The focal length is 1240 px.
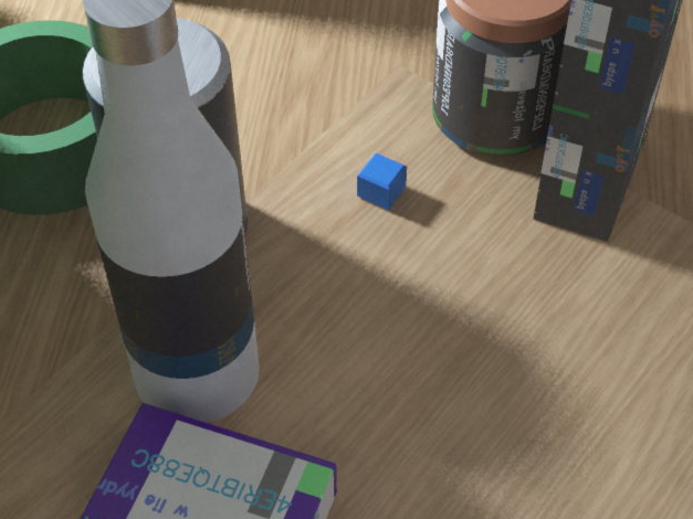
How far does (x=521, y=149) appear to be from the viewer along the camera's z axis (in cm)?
67.4

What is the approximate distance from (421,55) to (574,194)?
0.158 meters

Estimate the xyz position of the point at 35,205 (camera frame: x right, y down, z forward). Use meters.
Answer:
(-0.164, -0.028, 0.657)

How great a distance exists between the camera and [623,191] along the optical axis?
2.103 feet

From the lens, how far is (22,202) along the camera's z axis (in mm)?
655

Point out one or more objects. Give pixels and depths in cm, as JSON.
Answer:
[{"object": "box", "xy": [612, 66], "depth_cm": 55.5}, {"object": "jar", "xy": [501, 46], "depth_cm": 61.8}]

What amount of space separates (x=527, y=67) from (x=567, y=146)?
0.049 metres

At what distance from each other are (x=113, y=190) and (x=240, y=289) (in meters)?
0.084

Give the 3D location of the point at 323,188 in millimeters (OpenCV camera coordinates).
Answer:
(-13, -39, 670)

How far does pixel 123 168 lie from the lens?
0.457 m

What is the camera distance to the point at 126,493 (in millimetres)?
528

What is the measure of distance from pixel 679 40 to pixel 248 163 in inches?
10.84

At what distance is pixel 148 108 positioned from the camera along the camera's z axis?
43.7cm

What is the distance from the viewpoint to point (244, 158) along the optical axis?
0.687 metres

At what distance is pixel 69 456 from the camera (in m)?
0.571
